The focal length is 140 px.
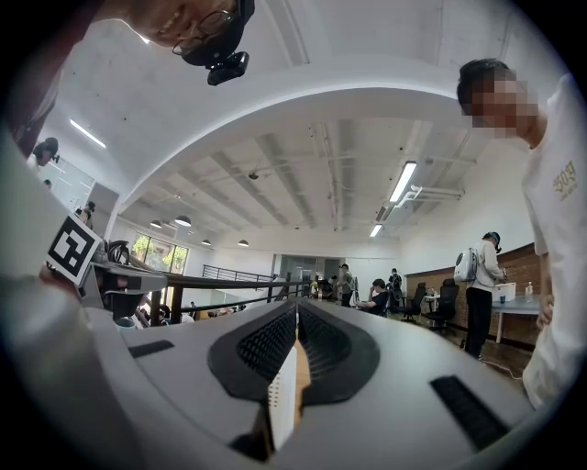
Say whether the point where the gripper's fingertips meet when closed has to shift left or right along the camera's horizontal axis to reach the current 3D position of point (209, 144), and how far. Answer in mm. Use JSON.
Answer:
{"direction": "left", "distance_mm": 823}

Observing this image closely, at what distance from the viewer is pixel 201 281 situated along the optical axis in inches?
37.91

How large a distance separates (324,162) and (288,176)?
3.522 ft

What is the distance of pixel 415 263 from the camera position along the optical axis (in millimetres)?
4008

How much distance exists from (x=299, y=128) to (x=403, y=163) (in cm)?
227.9

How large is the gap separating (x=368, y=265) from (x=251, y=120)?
6197mm

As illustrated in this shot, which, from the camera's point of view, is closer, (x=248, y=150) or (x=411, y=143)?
(x=411, y=143)

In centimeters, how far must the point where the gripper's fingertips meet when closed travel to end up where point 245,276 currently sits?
742.3

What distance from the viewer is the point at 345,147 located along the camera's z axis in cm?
240.7

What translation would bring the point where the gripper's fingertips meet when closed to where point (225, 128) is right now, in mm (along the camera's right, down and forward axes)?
(-588, -905, 806)

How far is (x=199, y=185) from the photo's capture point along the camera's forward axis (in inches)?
158.01

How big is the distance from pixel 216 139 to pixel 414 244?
611.9cm

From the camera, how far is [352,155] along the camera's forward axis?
239.2 centimetres

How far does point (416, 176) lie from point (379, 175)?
869 millimetres

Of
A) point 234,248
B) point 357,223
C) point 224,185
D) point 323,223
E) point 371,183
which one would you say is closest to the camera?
point 371,183

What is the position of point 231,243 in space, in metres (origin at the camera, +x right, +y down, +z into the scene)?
(-3.637, 0.655, 7.231)

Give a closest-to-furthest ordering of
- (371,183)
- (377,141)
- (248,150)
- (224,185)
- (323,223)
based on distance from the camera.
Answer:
1. (377,141)
2. (248,150)
3. (371,183)
4. (224,185)
5. (323,223)

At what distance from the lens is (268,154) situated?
2.811 meters

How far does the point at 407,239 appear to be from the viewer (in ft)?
15.460

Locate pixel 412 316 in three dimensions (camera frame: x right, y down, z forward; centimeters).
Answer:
(302.2, 221.7, 266.9)

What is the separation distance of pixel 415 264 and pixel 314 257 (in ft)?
13.914

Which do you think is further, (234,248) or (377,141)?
(234,248)

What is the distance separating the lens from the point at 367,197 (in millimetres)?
3837

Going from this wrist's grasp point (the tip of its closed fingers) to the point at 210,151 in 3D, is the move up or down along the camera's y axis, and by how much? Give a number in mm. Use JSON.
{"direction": "up", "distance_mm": 858}

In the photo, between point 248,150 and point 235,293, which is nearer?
point 248,150

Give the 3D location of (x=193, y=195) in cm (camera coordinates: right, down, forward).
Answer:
(-423.0, -149.8, 475.4)

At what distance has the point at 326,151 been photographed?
7.818 ft
